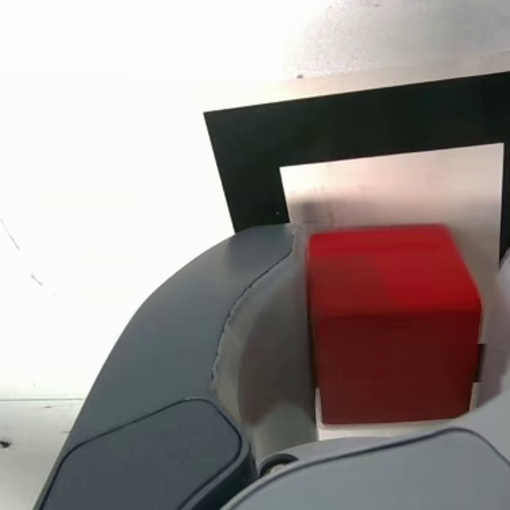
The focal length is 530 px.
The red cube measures 3.9 cm across.
